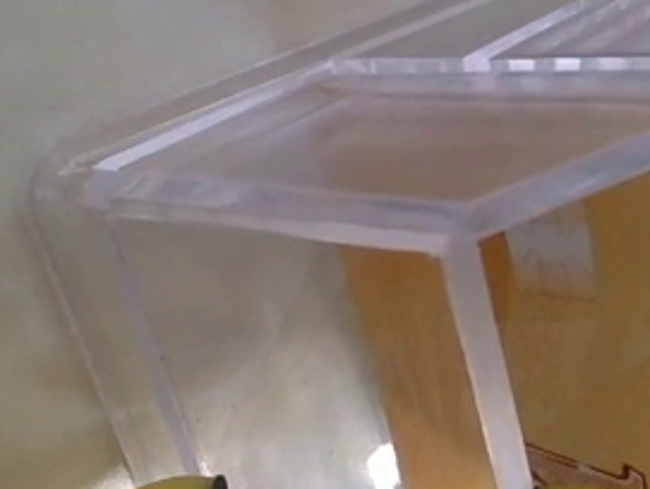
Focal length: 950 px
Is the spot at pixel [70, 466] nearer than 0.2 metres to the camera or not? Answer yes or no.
Yes.
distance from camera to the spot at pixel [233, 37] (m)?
0.097 metres.
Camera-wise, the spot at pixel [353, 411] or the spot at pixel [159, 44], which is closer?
The nearer one is the spot at pixel [159, 44].
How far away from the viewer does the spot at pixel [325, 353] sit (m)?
I'd estimate 0.113 metres.
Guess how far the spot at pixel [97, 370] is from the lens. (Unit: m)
I'd estimate 0.100 metres.
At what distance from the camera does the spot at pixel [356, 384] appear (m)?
0.116 metres or so.
